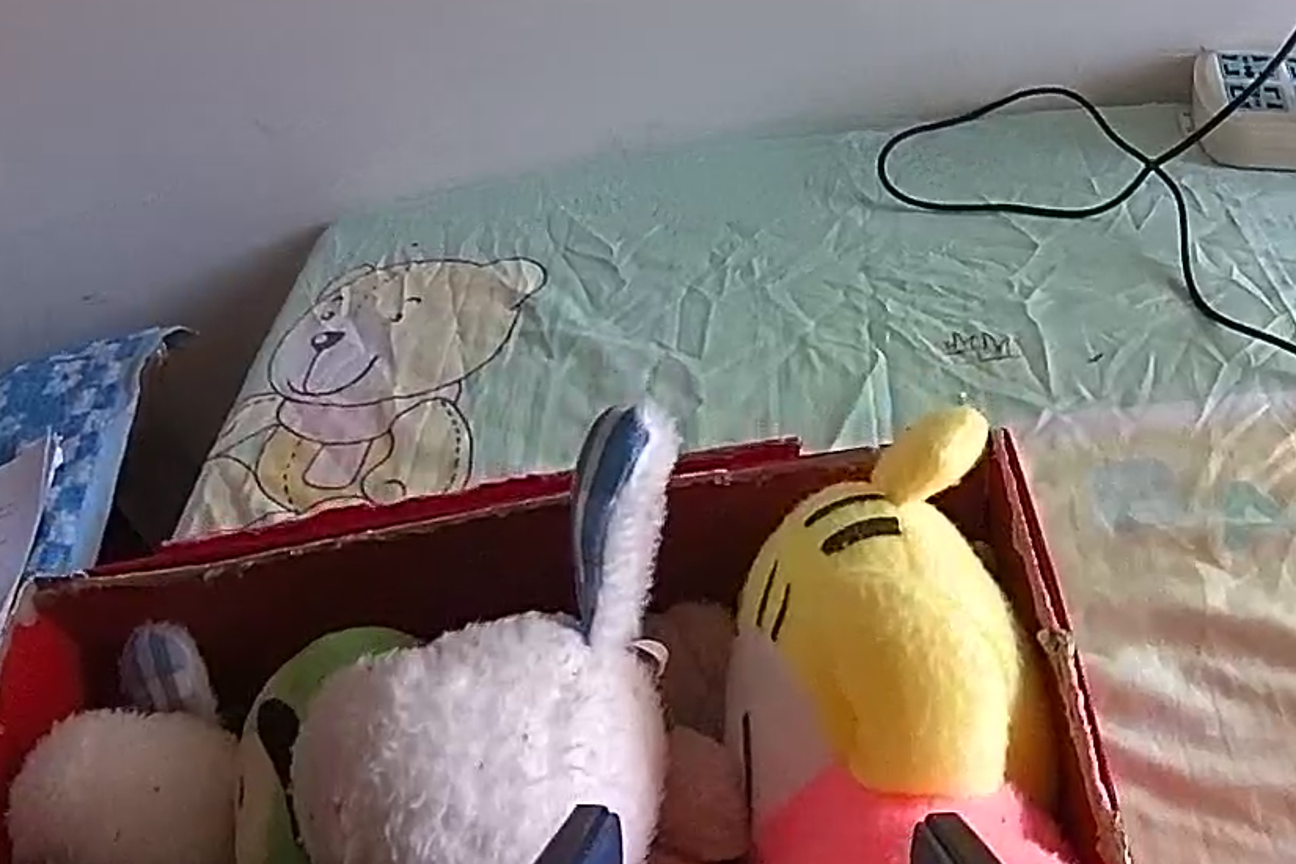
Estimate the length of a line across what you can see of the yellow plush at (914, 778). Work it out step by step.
True size ≈ 6.6 cm
Edge pixels: (745, 766), (1054, 789)
Size in pixels = √((1054 − 745)² + (789 − 766)²) = 310 px
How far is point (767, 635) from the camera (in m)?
0.26
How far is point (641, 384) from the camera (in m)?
0.54
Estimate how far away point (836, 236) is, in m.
0.60
